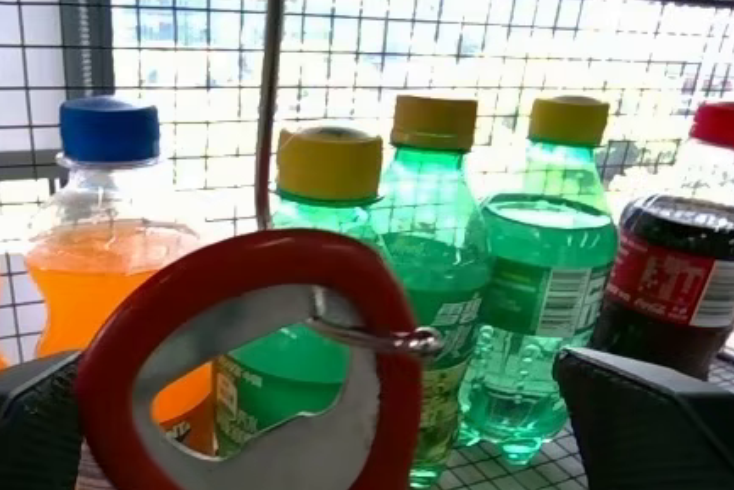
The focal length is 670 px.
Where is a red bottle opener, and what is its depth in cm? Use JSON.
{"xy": [285, 477], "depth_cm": 9.9}
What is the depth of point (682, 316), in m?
0.298
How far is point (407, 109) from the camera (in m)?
0.239
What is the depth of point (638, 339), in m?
0.313
